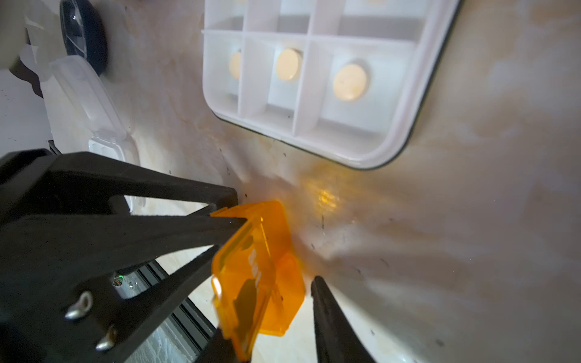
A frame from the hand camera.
For the fingertips to meet the orange box at (251, 283), what sideways, vertical and forward/back shift is required?
1.3 centimetres left, 1.9 centimetres up and 1.0 centimetres back
